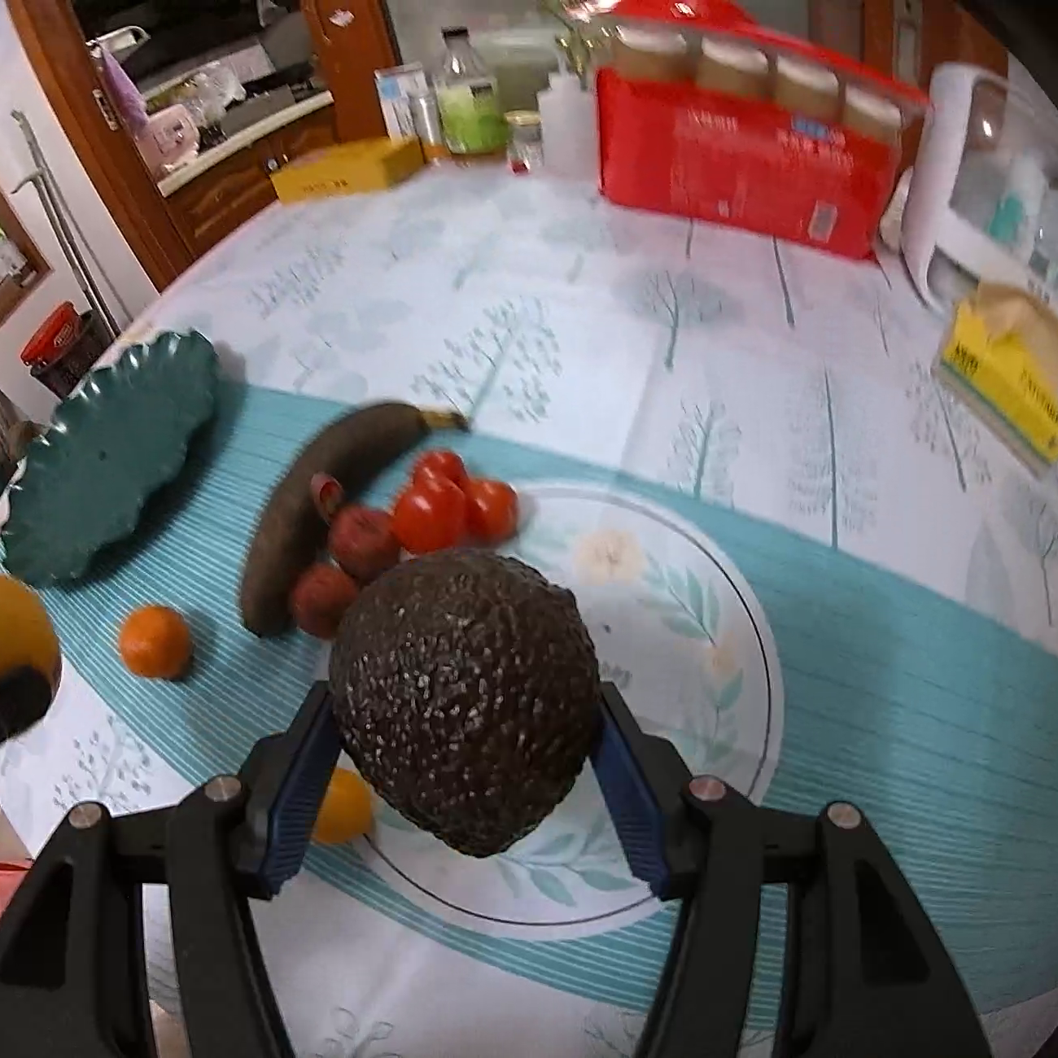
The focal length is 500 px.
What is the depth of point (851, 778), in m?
0.151
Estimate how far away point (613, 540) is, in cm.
22.0
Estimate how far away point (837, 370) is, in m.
0.247
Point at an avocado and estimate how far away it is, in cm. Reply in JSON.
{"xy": [463, 662], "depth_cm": 8.5}
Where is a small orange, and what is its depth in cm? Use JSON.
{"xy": [156, 644], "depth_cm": 20.1}
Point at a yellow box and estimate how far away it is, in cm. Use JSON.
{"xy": [355, 167], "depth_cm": 44.1}
